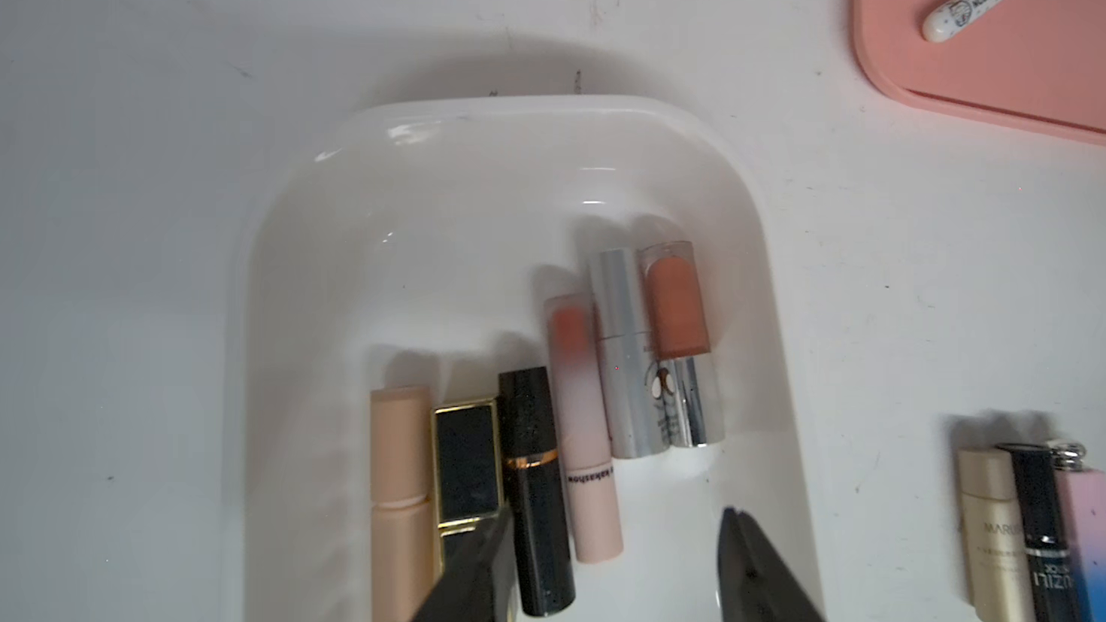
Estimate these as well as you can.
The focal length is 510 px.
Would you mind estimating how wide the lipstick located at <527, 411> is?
2.0cm
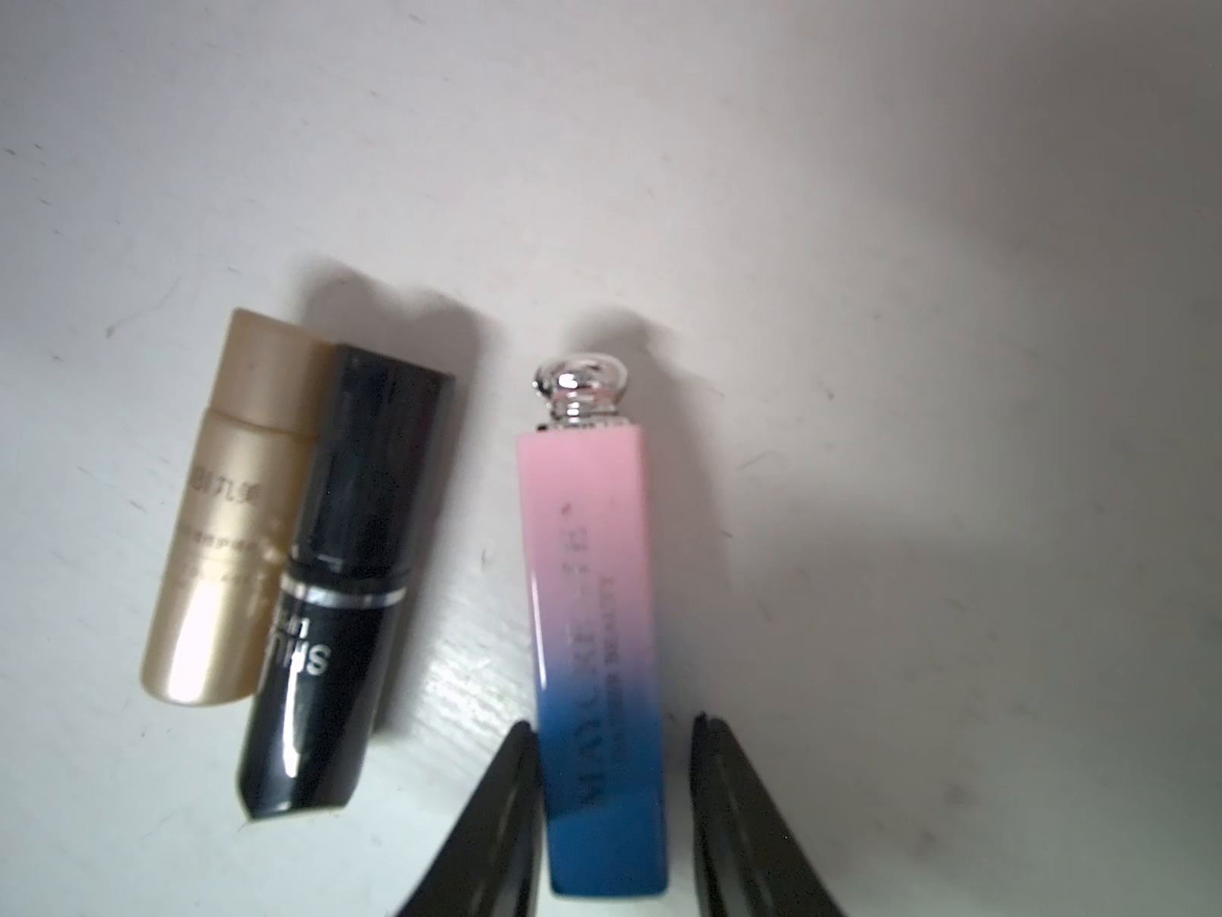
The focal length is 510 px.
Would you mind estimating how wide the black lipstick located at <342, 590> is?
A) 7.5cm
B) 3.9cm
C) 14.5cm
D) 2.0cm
D
